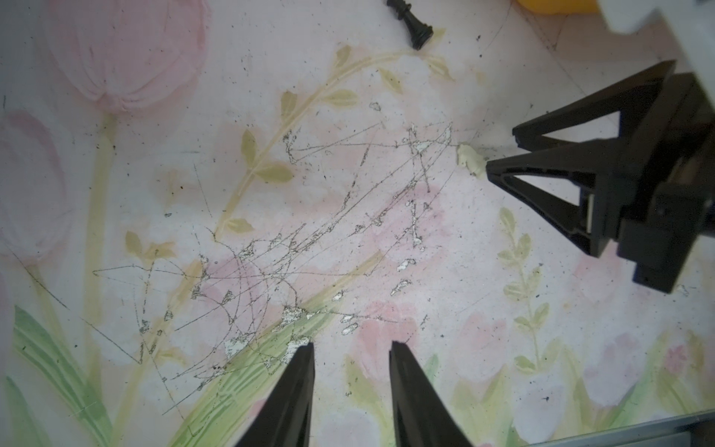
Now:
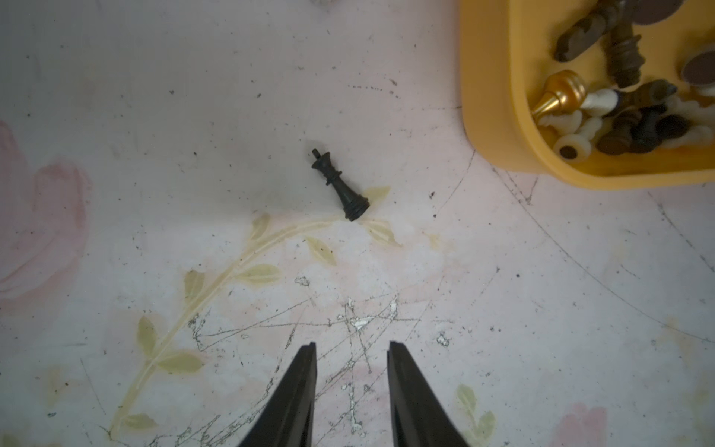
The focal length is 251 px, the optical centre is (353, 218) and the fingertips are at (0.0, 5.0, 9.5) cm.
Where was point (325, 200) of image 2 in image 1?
[394, 36]
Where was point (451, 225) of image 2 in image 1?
[493, 65]
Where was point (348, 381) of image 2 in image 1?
[411, 198]
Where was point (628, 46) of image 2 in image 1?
out of view
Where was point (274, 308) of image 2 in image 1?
[352, 129]
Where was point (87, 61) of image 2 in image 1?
out of view
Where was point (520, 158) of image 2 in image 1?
out of view
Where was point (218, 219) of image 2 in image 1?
[309, 47]
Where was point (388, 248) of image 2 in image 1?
[444, 82]
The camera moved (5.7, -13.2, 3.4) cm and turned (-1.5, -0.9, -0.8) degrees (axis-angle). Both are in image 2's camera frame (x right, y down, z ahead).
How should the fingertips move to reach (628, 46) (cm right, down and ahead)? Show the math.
Match in image 1: out of view, so can't triangulate
Depth by eye ≈ 15.9 cm
Right of the camera ≈ 17.6 cm
Down from the camera ≈ -10.2 cm
Offset = (right, down, depth) − fingertips = (17.6, -10.2, 15.9) − (0.0, 5.0, 9.5) = (17.6, -15.2, 6.4) cm
Between the fingers? no
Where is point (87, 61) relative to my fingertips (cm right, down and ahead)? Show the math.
Match in image 1: out of view, so can't triangulate
Depth by eye ≈ 14.4 cm
Right of the camera ≈ -15.3 cm
Down from the camera ≈ -8.5 cm
Offset = (right, down, depth) − fingertips = (-15.3, -8.5, 14.4) − (0.0, 5.0, 9.5) = (-15.3, -13.5, 4.9) cm
Between the fingers? no
